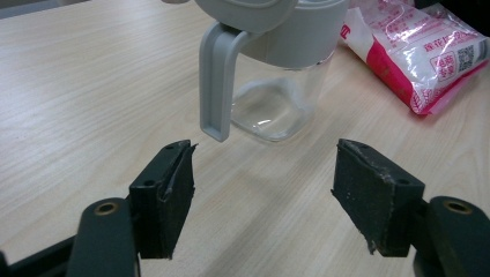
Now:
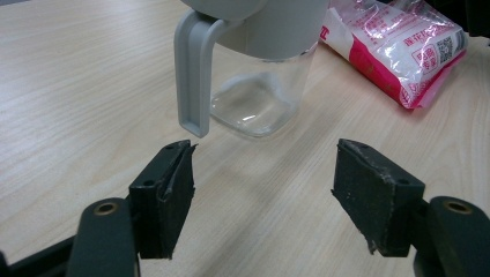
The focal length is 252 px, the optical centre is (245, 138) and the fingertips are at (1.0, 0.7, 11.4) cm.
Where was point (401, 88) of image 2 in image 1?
[413, 93]
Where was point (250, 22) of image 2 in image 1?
[271, 33]
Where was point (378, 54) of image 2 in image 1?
[395, 58]
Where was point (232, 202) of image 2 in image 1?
[251, 204]
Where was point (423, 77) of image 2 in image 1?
[438, 84]
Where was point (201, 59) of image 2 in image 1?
[225, 69]
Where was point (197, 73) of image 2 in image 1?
[220, 81]
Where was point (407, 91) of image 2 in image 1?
[419, 97]
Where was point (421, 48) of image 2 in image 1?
[440, 55]
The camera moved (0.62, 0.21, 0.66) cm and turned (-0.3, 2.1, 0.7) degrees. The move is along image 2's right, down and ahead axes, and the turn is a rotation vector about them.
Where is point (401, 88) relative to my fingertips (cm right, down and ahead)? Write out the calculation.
Match in image 1: (413, 93)
Lens distortion: small
Corrected for the turn = (413, 93) rotated by (0.3, -2.1, -0.7) degrees = (400, 91)
Parallax in y = 91 − 88 = 3 px, too small to triangulate
Depth by eye ≈ 23.3 cm
Right of the camera ≈ 14.6 cm
Down from the camera ≈ -4.7 cm
Offset = (right, down, depth) − fingertips = (14.6, -4.7, 23.3) − (1.0, 0.7, 11.4) = (13.6, -5.4, 11.9) cm
Would closing now pinch that exact spot? no
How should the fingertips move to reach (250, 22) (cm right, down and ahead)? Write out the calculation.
Match in image 1: (271, 33)
Lens distortion: small, but the shift is too small to rely on once the turn is undone
Depth by eye ≈ 13.4 cm
Right of the camera = (x − centre x) × depth ÷ focal length = (250 − 245) × 13.4 ÷ 252 = 0.3 cm
Down from the camera = (y − centre y) × depth ÷ focal length = (22 − 138) × 13.4 ÷ 252 = -6.2 cm
Offset = (right, down, depth) − fingertips = (0.3, -6.2, 13.4) − (1.0, 0.7, 11.4) = (-0.7, -6.9, 2.0) cm
Would closing now pinch that exact spot? no
